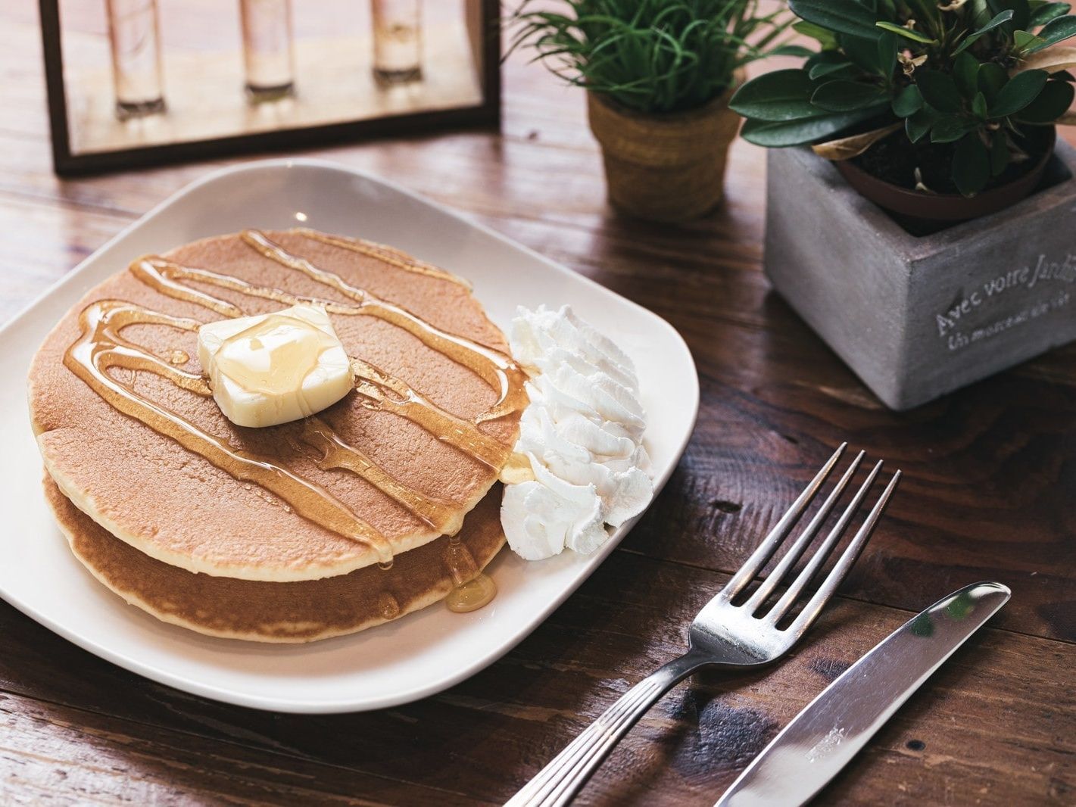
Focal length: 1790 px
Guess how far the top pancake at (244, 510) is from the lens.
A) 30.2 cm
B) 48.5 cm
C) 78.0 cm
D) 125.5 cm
B

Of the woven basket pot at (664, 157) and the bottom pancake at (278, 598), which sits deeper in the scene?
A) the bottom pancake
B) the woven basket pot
B

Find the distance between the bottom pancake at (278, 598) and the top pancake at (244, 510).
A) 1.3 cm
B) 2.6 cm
B

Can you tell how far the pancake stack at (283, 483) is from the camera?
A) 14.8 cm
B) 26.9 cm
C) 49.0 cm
C

